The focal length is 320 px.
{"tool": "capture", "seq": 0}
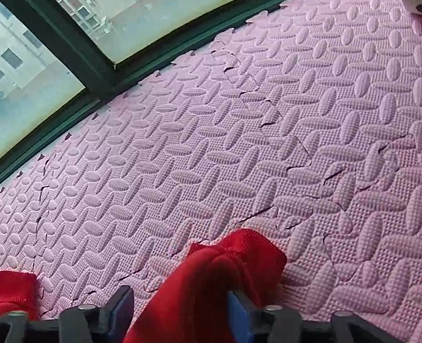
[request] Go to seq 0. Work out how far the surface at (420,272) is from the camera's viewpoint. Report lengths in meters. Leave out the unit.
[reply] 0.150
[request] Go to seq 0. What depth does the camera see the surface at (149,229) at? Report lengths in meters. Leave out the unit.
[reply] 0.263
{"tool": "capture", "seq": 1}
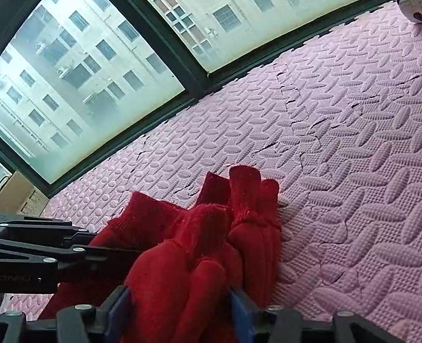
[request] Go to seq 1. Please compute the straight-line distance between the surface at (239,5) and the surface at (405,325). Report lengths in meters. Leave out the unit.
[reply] 0.586
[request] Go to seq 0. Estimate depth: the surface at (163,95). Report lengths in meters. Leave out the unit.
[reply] 0.378
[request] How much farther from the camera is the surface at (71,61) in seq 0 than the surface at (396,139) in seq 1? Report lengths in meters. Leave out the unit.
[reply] 0.183
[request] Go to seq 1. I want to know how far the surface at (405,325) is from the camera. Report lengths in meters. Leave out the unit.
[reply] 0.124
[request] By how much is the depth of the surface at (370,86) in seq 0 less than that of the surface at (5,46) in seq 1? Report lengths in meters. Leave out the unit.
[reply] 0.368
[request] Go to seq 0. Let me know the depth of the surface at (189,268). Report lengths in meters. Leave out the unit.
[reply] 0.137
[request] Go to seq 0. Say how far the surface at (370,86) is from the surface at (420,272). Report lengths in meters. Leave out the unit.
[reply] 0.162
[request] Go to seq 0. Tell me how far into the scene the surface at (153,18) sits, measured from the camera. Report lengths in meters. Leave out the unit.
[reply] 0.435
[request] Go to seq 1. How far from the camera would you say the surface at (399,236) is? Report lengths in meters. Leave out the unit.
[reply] 0.166
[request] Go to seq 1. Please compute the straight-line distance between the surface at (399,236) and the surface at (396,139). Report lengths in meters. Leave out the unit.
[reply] 0.094
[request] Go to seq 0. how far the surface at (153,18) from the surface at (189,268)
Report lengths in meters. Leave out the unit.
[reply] 0.411
